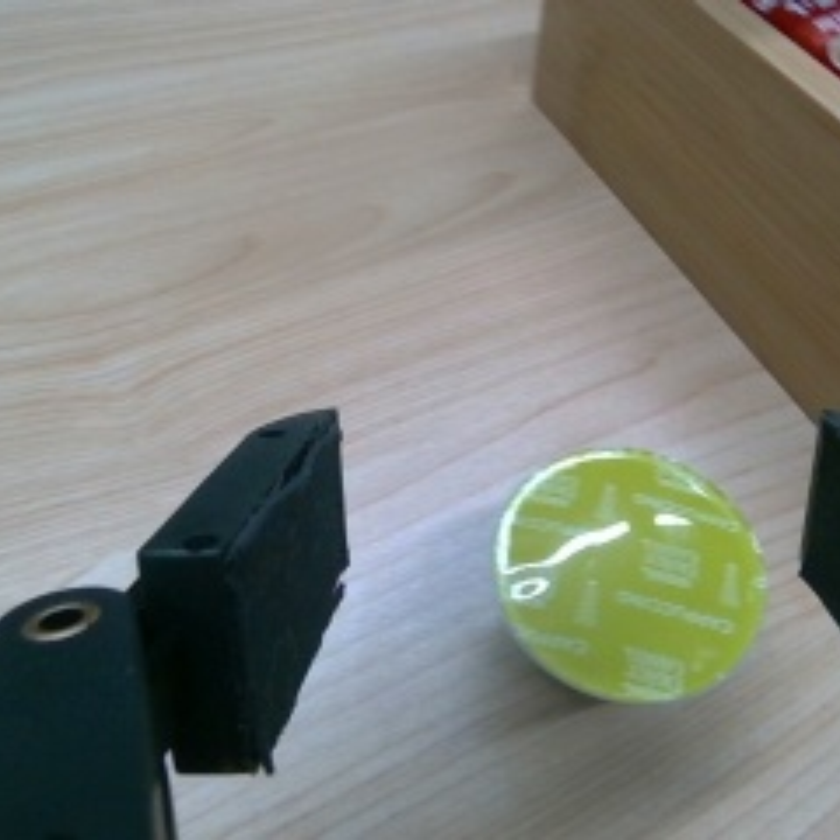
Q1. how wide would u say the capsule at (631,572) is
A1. Looks like 5.2 centimetres.

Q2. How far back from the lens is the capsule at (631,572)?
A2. Around 14.4 centimetres.

